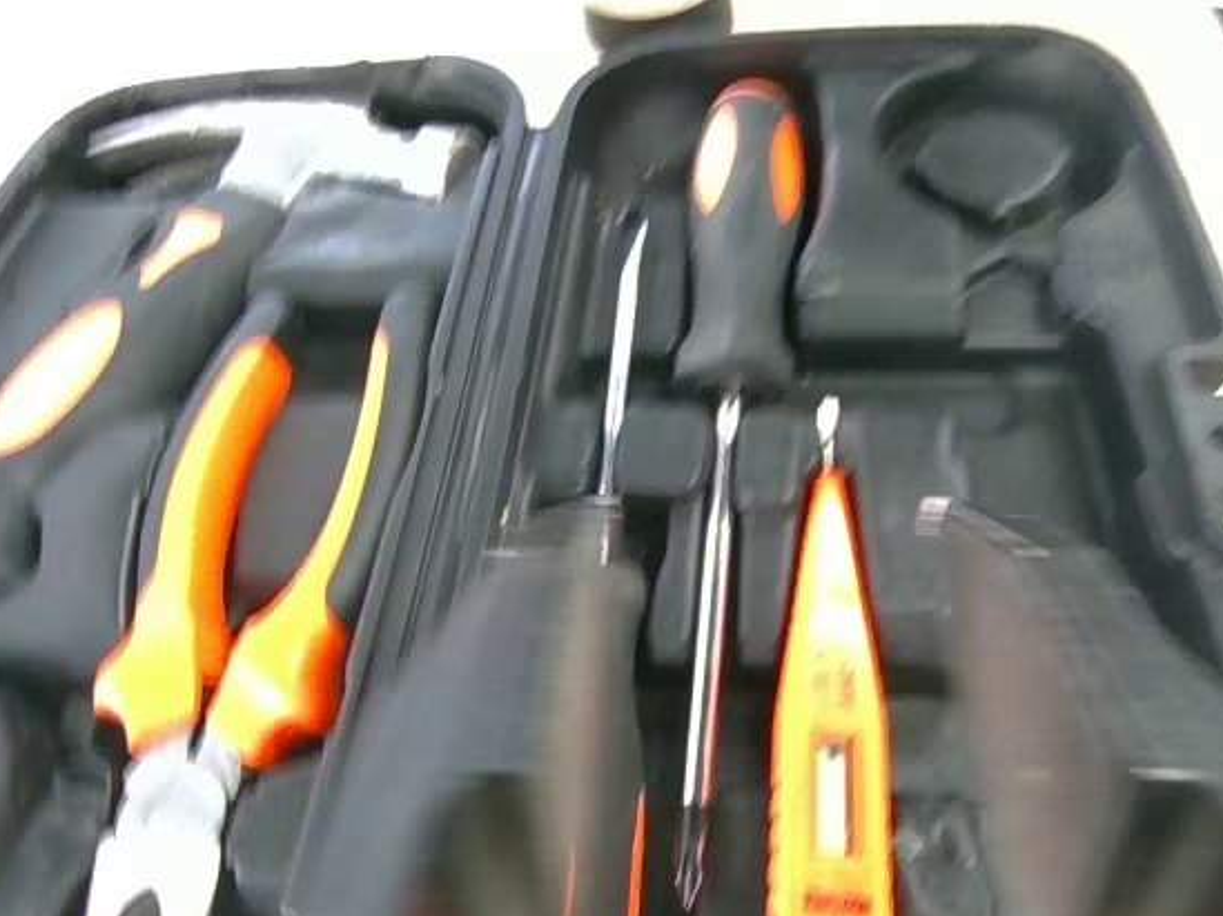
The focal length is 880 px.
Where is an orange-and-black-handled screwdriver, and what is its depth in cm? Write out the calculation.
Location: (827, 870)
Endpoints: (778, 695), (883, 695)
Size in the image = 883 - 778 = 105 px
Physical size: about 1.6 cm
Distance from the camera = focal length * physical size / size in the image = 880 * 1.6 / 105 = 13.4 cm
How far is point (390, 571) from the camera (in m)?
0.16
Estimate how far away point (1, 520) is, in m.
0.18
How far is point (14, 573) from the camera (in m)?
0.18
